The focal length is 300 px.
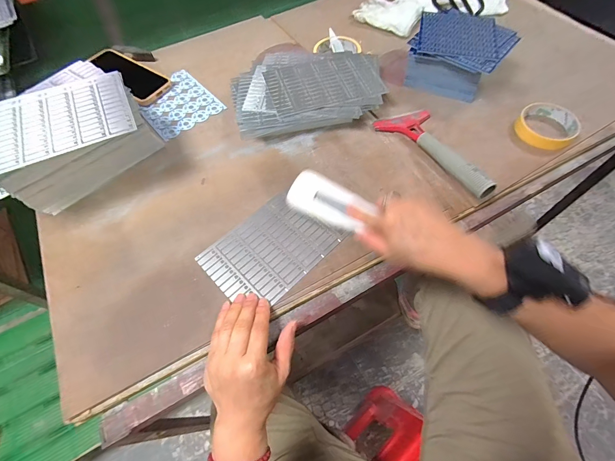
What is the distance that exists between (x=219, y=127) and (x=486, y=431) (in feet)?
1.972

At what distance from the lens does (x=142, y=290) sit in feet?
1.247

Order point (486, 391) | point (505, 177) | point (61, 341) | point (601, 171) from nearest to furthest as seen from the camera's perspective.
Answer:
1. point (61, 341)
2. point (486, 391)
3. point (505, 177)
4. point (601, 171)

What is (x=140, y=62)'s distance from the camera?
24.15 inches

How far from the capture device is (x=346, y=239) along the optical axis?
40.7 cm

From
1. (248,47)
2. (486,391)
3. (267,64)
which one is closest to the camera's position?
(486,391)

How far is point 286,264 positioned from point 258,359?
0.413ft

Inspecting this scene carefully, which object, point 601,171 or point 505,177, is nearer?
point 505,177

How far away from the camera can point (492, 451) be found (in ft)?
1.275

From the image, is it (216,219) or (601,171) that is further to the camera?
(601,171)

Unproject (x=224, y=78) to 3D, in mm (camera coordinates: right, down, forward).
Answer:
(-170, -312, 620)

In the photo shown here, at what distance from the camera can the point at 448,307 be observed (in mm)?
443

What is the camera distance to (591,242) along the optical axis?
4.055ft

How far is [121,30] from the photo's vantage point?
82.4 cm

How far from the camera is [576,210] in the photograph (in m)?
1.316

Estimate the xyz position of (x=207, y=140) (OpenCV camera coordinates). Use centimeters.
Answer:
(-17.0, -15.3, 51.4)

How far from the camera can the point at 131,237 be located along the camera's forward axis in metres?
0.423

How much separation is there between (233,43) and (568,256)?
1462mm

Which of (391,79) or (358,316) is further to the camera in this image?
(358,316)

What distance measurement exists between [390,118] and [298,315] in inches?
14.57

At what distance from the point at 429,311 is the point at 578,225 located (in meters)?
1.264

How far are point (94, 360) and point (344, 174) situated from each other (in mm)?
397

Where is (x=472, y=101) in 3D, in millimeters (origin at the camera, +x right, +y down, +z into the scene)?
(294, -230, 538)
